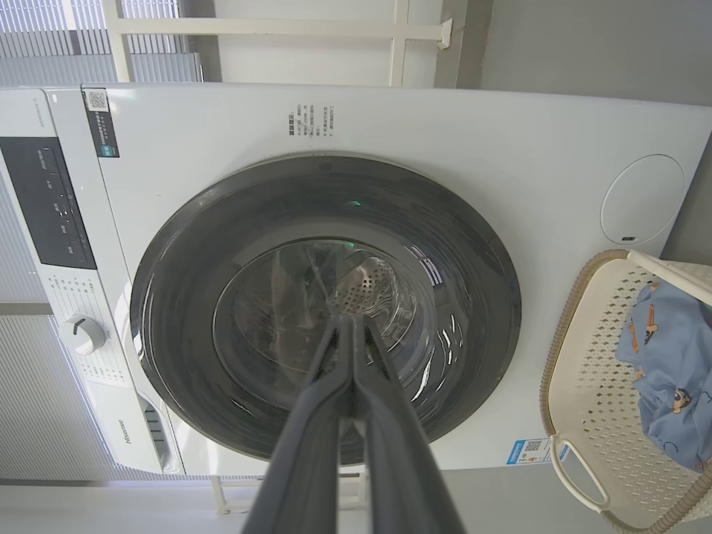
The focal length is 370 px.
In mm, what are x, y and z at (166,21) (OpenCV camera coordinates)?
(-528, -688, 986)

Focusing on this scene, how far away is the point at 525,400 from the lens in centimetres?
54.0

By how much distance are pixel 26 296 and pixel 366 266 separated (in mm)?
1423

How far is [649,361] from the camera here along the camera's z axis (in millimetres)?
378

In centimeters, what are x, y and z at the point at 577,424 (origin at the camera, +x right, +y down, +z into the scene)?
(29.3, 20.8, 49.1)

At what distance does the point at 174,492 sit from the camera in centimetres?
169.8

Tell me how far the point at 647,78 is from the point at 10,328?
185.1cm

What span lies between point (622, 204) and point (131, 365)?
0.64m

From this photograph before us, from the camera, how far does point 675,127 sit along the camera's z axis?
38.6 cm

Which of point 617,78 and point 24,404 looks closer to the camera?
point 617,78

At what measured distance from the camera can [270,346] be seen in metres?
0.52

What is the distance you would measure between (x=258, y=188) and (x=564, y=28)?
0.66m

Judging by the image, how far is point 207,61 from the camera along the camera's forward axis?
3.578 feet

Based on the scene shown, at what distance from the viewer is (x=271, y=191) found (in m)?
0.35

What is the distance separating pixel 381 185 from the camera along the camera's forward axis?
35.4 centimetres

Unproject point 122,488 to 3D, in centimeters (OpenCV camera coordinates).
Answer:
(-111.4, 105.9, 168.0)

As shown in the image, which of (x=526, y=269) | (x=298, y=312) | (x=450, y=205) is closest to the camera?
(x=450, y=205)

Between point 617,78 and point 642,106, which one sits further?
point 617,78

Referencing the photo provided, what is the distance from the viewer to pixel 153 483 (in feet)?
5.64

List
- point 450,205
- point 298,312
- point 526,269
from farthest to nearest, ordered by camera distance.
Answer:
point 298,312 > point 526,269 > point 450,205

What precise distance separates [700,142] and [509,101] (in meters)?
0.23

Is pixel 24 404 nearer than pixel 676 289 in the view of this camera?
No

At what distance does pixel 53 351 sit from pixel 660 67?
181.3 cm
